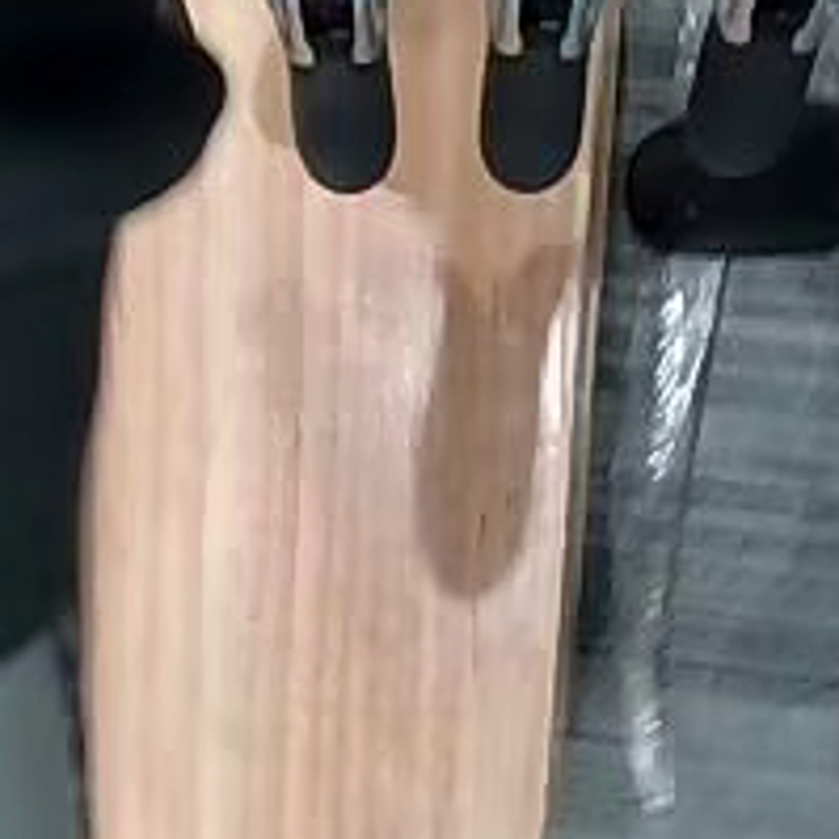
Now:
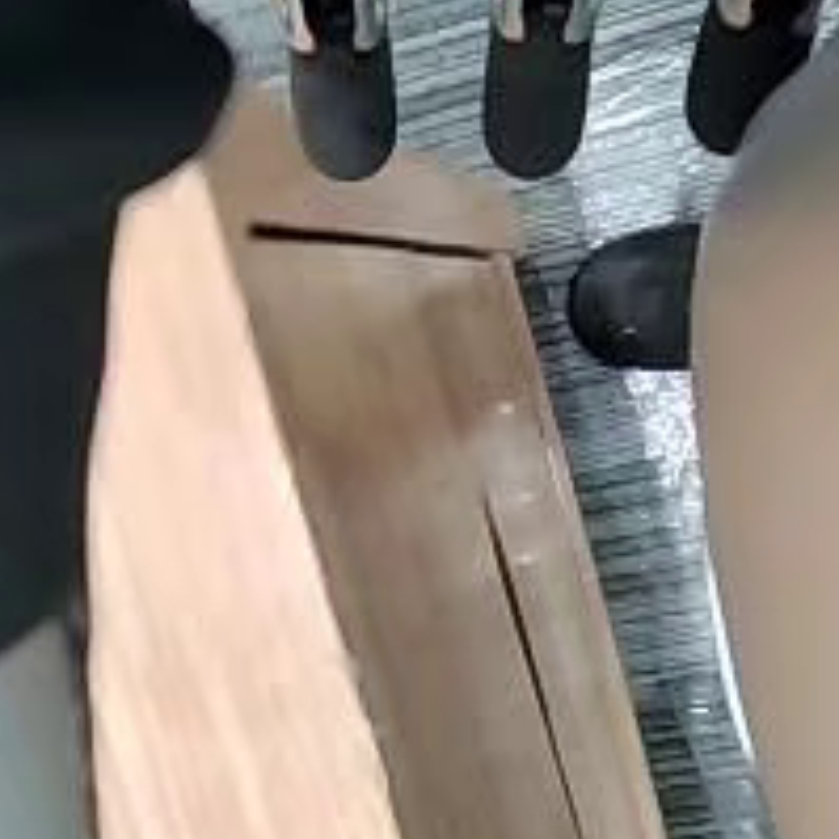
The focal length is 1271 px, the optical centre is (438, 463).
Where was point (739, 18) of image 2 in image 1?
on the gripper
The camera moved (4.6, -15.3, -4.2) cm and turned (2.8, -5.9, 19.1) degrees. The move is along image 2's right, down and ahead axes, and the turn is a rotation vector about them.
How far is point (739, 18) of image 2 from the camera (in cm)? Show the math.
Same point in image 1: it moves with the camera, so can't triangulate
Depth ≈ 15.0 cm
